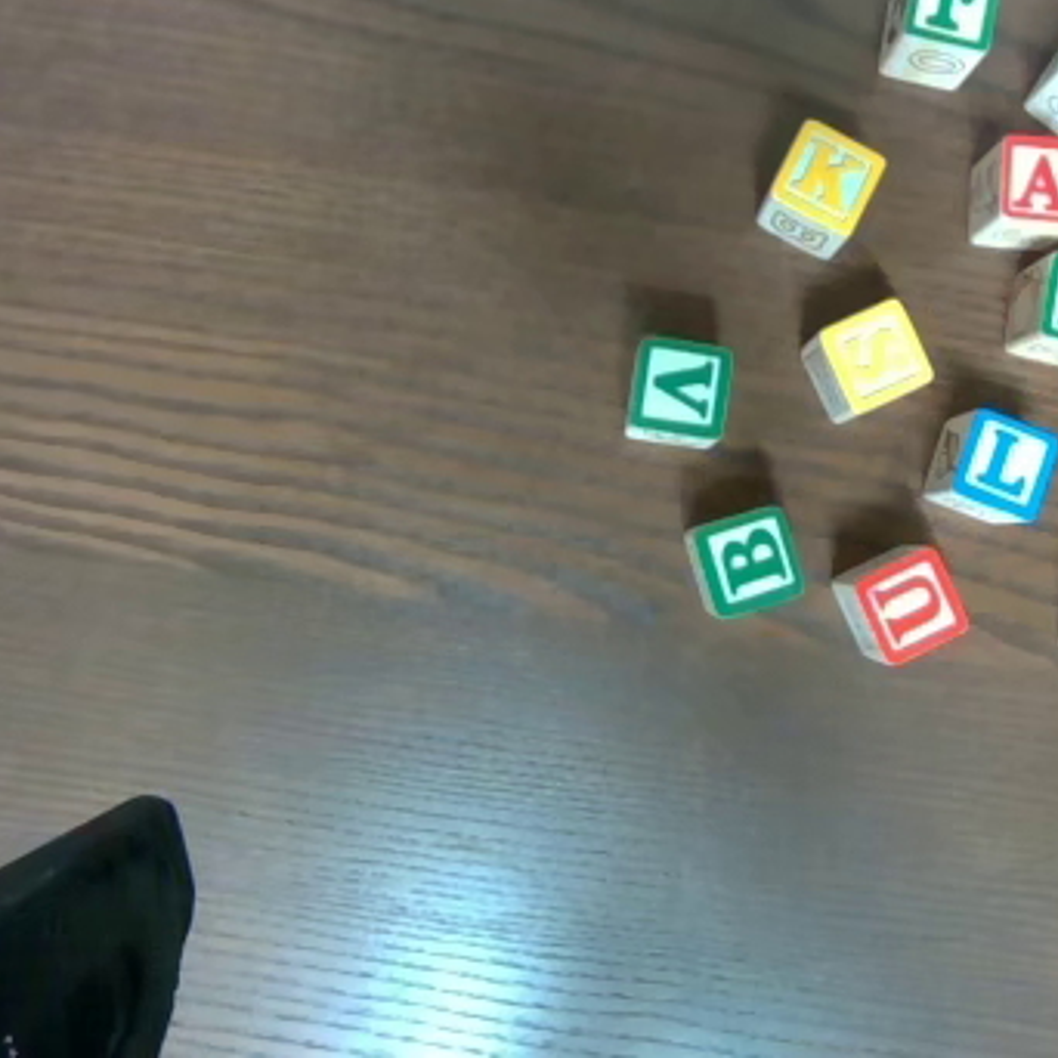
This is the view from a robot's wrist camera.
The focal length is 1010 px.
If an object at the centre and the yellow block located at (830, 171) were listed from right to left, would the yellow block located at (830, 171) be listed after or before the centre object?
=> before
With the gripper at the image centre, which of its sides is more likely to bump the red-lettered cube located at (898, 598), right or left?
=> right
Sweeping upward from the bottom border of the picture, would the yellow cube located at (864, 357) be reached after the yellow block located at (830, 171)?
=> no
